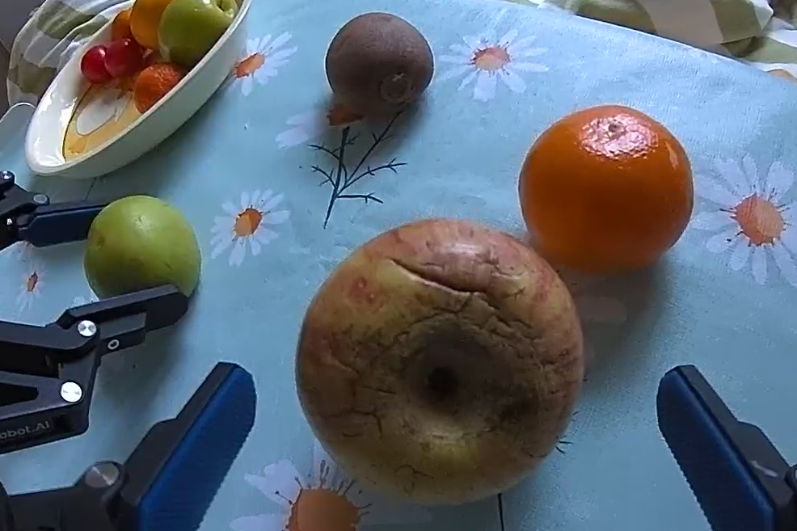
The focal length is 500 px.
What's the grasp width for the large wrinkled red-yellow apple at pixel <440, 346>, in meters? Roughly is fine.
about 0.06 meters
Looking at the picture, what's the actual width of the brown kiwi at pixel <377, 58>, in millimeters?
about 48 millimeters
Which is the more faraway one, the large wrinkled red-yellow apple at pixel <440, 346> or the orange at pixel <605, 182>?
the orange
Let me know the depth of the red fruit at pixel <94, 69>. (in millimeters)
about 294 millimeters
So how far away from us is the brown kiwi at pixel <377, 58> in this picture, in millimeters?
about 204 millimeters
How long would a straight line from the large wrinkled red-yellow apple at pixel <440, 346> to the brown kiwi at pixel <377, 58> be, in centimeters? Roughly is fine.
about 15 centimeters
